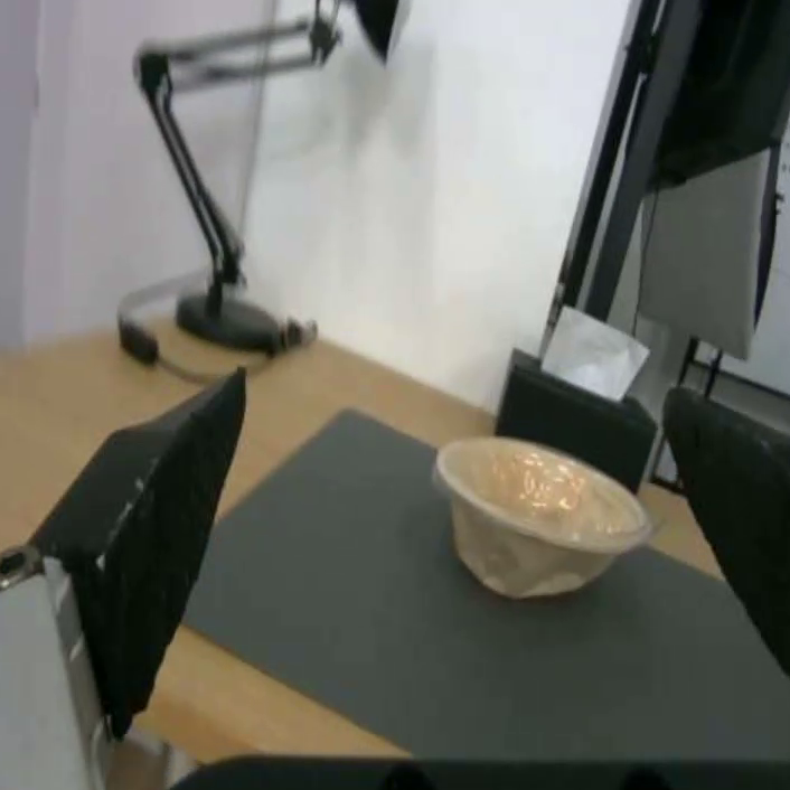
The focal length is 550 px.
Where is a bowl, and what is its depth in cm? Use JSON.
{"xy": [514, 544], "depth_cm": 41.7}
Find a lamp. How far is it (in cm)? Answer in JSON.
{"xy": [223, 320], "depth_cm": 74.8}
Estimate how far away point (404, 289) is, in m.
0.896
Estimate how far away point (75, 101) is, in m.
0.931
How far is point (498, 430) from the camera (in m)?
0.739
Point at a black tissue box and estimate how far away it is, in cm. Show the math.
Pixel: (552, 412)
Edge pixels: (503, 390), (650, 451)
Size in the image = √((650 - 503)² + (451 - 390)²) = 159 px
Actual size ≈ 19.9 cm
Depth = focal length × actual size / size in the image = 550 × 19.9 / 159 = 68.8 cm
